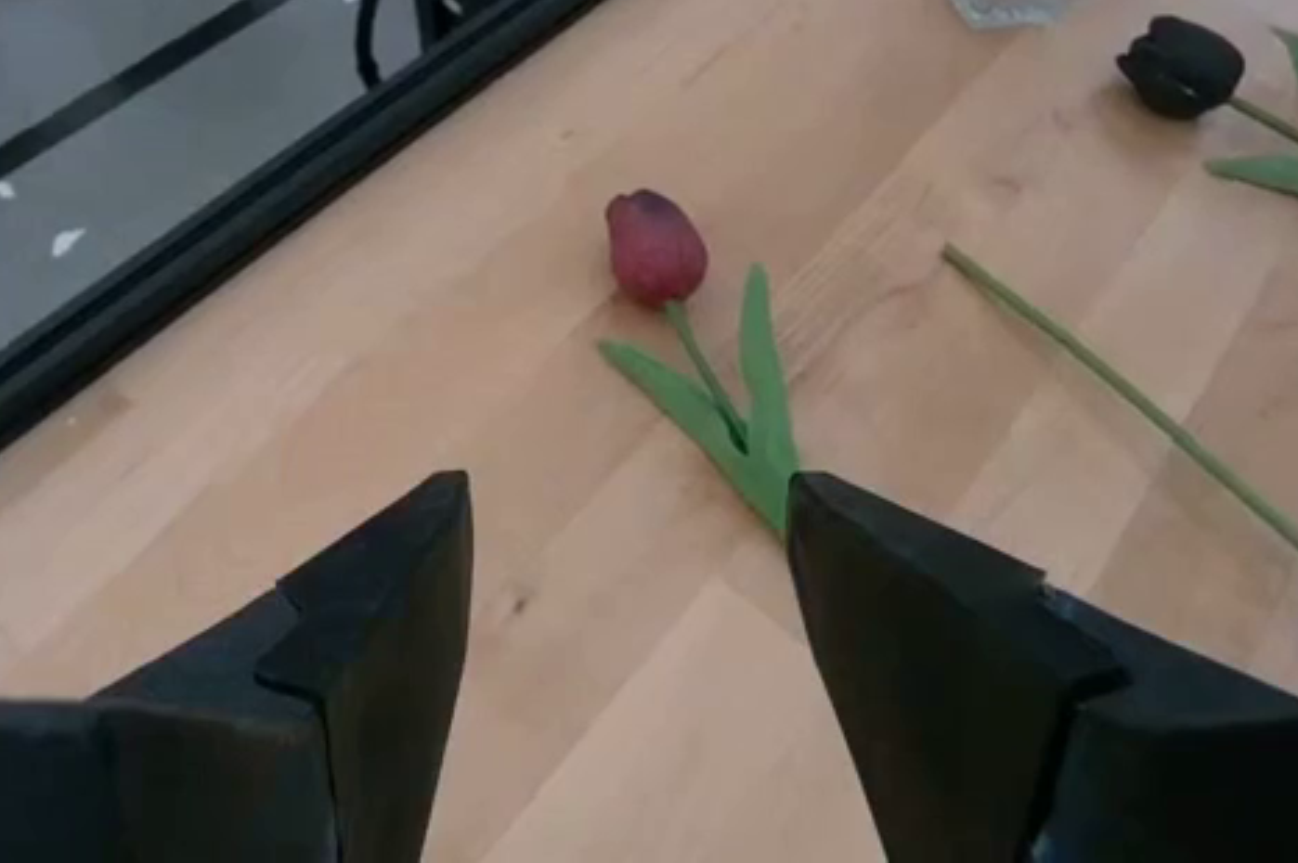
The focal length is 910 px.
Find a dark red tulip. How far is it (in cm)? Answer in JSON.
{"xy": [658, 246], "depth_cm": 32.0}
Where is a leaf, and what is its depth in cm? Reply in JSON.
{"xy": [761, 371], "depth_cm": 31.4}
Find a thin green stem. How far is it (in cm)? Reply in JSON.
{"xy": [1257, 112], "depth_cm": 39.7}
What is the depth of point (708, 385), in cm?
31.6
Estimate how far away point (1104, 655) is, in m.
0.063
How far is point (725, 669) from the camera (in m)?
0.274
